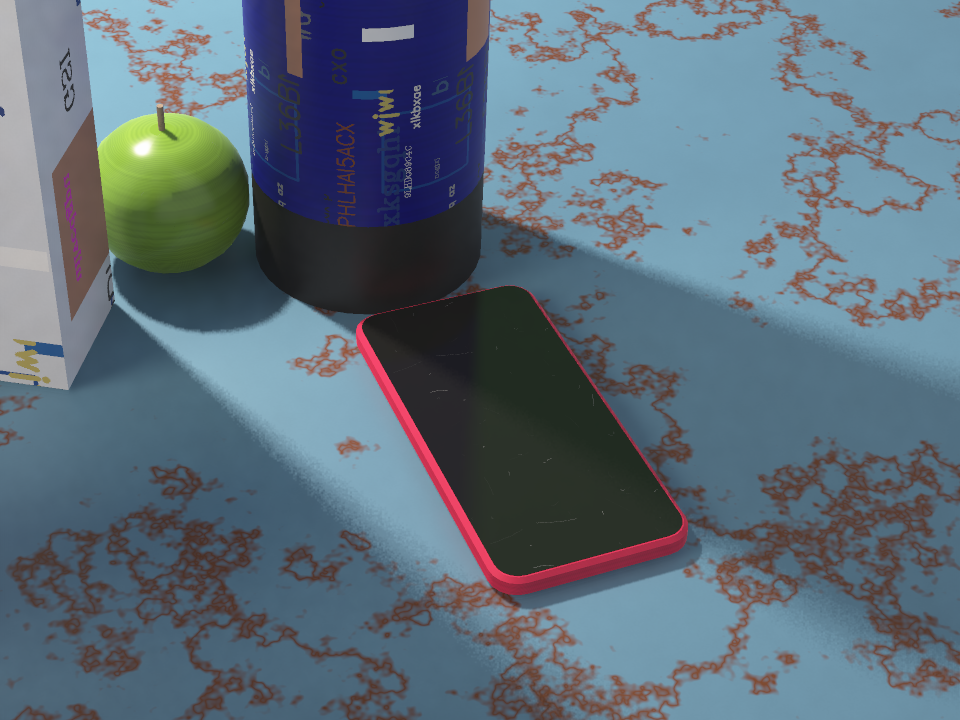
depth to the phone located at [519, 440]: 65.4 centimeters
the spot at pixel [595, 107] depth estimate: 83.5 centimeters
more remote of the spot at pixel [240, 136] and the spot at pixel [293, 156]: the spot at pixel [240, 136]
